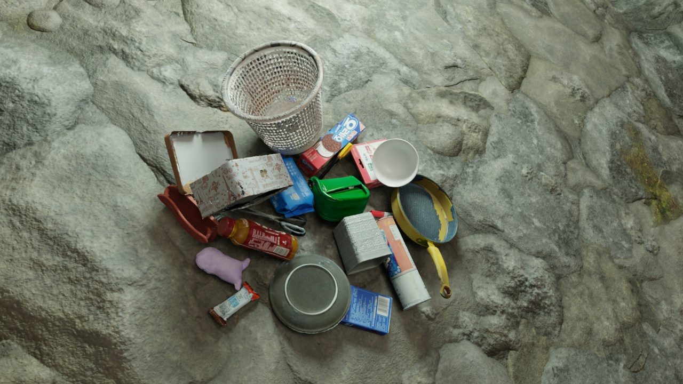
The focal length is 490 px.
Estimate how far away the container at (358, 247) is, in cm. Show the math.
Edges: (350, 215), (369, 269)
Physical size parallel to the image plane ≈ 13.1 cm
Apparent size = √((369 - 350)² + (269 - 215)²) = 57 px
Depth = focal length · physical size / apparent size = 490 · 13.1 / 57 = 112.6 cm
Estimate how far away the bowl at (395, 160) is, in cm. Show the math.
Edges: (396, 138), (396, 187)
Physical size parallel to the image plane ≈ 12.3 cm
Apparent size = 187 - 138 = 49 px
Depth = focal length · physical size / apparent size = 490 · 12.3 / 49 = 123.0 cm
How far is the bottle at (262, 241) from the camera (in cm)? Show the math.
Edges: (217, 225), (297, 250)
Physical size parallel to the image plane ≈ 17.5 cm
Apparent size = √((297 - 217)² + (250 - 225)²) = 84 px
Depth = focal length · physical size / apparent size = 490 · 17.5 / 84 = 102.1 cm
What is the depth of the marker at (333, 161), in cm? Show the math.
Edges: (318, 177), (352, 144)
Physical size parallel to the image plane ≈ 11.8 cm
Apparent size = √((352 - 318)² + (177 - 144)²) = 47 px
Depth = focal length · physical size / apparent size = 490 · 11.8 / 47 = 123.0 cm
